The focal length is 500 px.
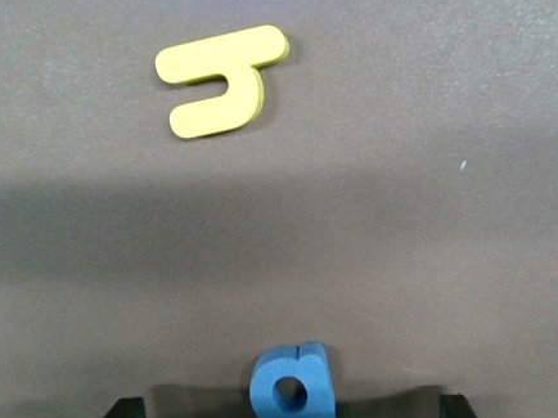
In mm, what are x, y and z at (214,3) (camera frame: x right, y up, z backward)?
(-17, 54, -134)

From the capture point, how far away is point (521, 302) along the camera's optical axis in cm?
13.7

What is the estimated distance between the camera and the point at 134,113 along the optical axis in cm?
14.1

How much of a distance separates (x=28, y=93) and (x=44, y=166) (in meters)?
0.020

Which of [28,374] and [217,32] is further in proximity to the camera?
[28,374]

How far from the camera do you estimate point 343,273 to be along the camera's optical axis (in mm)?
142

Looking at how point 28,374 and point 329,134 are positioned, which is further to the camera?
point 28,374

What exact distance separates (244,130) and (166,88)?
2.4 cm

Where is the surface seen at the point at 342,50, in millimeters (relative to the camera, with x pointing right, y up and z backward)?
(17, 42, -132)

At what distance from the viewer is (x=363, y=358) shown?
0.477 feet

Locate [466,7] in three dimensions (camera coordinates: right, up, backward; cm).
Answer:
(4.9, 5.3, -12.7)

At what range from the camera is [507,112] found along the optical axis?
13.0 cm

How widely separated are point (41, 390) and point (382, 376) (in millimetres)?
105

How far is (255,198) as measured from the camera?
14.1 cm

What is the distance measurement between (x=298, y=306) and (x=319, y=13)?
81mm

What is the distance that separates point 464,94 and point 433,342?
71mm

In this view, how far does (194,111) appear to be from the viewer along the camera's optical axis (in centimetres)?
13.2

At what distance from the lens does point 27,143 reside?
14.6 cm

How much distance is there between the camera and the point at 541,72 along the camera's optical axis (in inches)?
5.01

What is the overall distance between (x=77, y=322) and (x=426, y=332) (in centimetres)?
10.4
